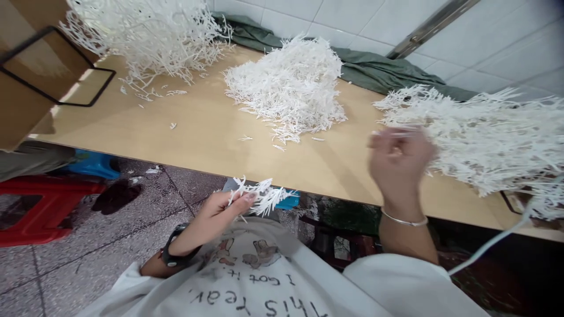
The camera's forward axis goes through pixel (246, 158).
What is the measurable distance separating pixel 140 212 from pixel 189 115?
37.55 inches

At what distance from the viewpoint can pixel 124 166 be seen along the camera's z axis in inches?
38.42

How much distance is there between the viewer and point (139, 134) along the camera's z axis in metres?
0.26

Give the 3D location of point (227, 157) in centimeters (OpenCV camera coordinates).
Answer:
(-3.8, -0.3, 27.8)

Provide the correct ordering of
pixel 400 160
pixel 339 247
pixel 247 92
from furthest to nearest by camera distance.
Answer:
pixel 339 247 → pixel 247 92 → pixel 400 160

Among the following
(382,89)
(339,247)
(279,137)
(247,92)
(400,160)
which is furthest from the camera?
(339,247)

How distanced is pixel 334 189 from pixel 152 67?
1.843 ft

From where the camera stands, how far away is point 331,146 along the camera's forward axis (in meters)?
0.34

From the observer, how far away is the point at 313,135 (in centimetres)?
34.6

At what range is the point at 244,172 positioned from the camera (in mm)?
273

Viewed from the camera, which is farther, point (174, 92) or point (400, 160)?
point (174, 92)

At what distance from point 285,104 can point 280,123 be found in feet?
0.18

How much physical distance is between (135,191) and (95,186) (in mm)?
199

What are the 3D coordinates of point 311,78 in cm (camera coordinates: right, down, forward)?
(13.4, -21.9, 28.7)

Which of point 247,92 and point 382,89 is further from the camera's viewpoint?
point 382,89

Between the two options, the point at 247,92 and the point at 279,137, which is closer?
the point at 279,137

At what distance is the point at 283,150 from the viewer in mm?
308

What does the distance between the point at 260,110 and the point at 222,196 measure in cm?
27.9

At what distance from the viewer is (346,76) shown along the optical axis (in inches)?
19.01

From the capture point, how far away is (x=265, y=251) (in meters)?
0.27

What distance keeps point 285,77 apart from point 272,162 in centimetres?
22.5

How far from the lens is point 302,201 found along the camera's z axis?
3.599 feet

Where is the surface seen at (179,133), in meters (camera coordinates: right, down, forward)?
(-0.137, -0.067, 0.279)
